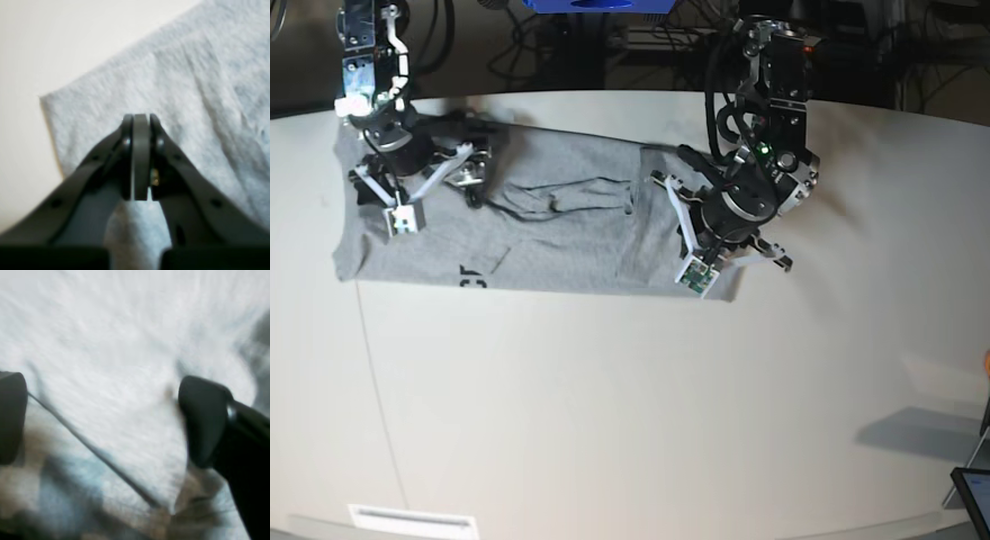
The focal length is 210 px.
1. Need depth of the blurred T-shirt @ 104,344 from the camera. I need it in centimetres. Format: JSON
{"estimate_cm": 13.0}
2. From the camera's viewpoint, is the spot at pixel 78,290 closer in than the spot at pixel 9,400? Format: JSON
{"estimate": false}
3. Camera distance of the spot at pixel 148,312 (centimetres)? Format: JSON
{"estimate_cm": 13.4}
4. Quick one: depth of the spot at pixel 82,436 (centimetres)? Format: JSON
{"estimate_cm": 12.2}
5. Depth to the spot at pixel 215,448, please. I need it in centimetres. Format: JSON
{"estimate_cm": 7.8}
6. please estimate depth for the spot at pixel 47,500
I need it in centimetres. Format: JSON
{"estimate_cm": 12.0}
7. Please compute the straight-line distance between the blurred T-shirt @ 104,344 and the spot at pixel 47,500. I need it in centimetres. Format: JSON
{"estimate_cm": 10.0}
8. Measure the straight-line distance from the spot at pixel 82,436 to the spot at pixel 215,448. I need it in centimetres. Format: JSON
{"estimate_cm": 7.3}
